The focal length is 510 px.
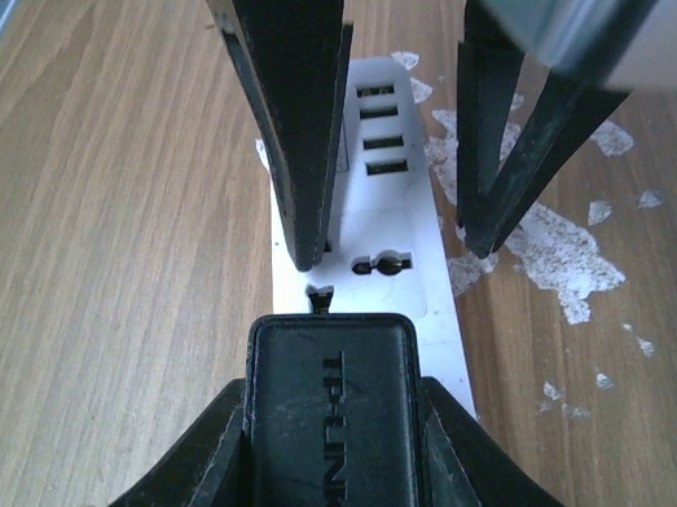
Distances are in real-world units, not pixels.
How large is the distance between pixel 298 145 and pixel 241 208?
0.089 m

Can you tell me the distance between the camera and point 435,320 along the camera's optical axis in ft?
0.435

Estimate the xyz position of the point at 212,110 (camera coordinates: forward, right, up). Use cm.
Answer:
(20.8, -5.2, 6.0)

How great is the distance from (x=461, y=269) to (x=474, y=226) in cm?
2.1

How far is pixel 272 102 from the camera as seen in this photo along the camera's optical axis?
94 millimetres

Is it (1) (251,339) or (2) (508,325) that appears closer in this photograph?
(1) (251,339)

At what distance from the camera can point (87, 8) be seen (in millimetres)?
243

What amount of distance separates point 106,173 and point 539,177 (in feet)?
0.525

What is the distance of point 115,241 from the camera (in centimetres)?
18.5

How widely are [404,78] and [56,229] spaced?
0.461ft

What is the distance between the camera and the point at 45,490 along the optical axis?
15.1 cm

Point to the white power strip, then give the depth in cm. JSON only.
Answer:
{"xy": [378, 97], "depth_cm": 16.6}

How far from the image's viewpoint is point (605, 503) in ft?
0.458

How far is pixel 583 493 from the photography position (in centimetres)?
14.1

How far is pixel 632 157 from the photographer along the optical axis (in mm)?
184

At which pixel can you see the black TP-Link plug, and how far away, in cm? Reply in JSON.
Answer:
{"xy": [329, 387], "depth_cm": 7.5}

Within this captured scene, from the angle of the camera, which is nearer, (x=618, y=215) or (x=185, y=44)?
(x=618, y=215)

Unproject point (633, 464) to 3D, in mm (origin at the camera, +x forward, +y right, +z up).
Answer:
(143, 82, -59)

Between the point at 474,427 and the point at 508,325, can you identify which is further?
the point at 508,325
